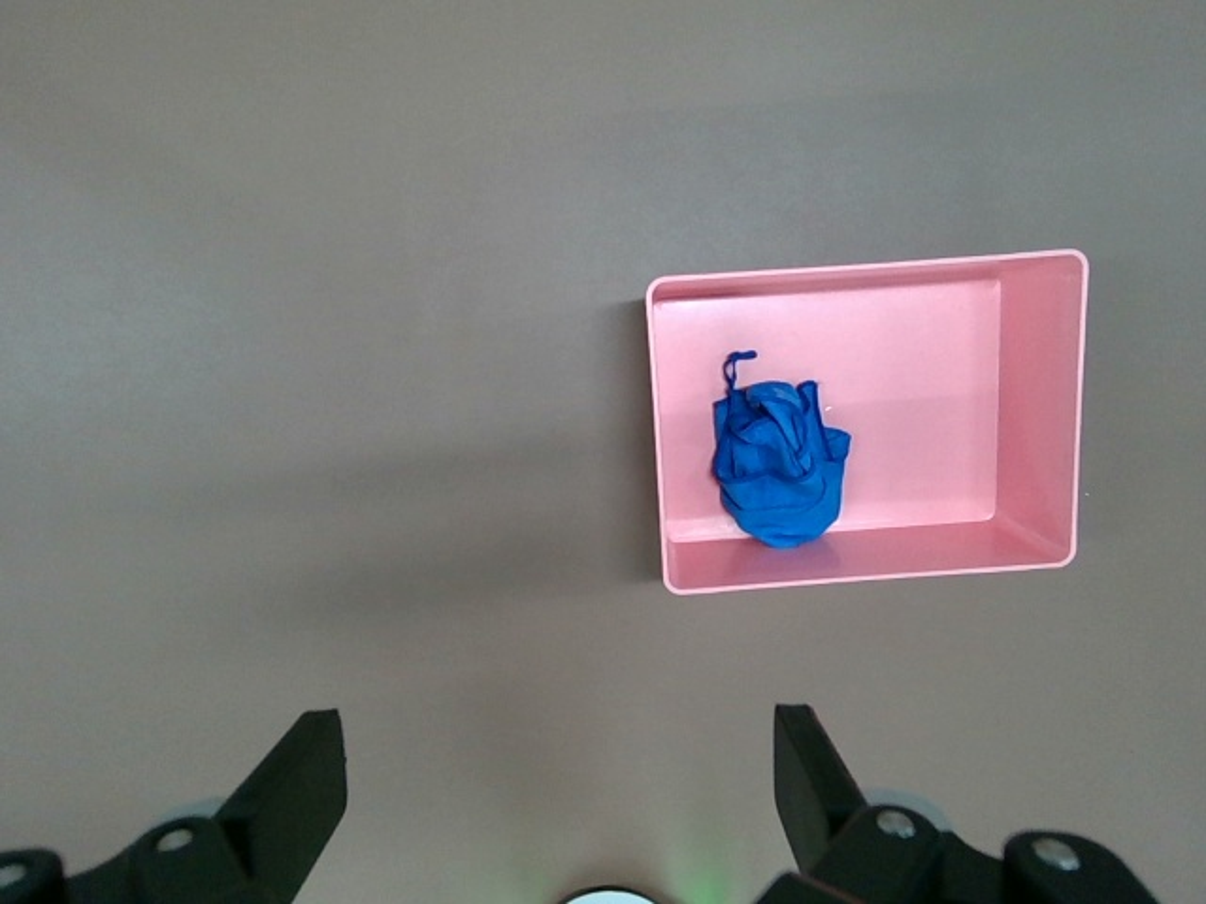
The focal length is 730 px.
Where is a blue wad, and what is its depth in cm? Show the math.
Position in the image: (777, 471)
Endpoints: (765, 545), (787, 384)
Apparent size = √((787 − 765)² + (545 − 384)²) = 162 px
Physical size ≈ 13.8 cm
Depth = focal length × physical size ÷ apparent size = 730 × 13.8 ÷ 162 = 62.2 cm
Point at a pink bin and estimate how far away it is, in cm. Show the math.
Position in the image: (867, 565)
Endpoints: (655, 437), (1080, 409)
Apparent size = √((1080 − 655)² + (437 − 409)²) = 426 px
Physical size ≈ 33.1 cm
Depth = focal length × physical size ÷ apparent size = 730 × 33.1 ÷ 426 = 56.7 cm
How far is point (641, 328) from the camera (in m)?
0.623
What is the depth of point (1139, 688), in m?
0.683
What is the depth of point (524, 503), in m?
0.651
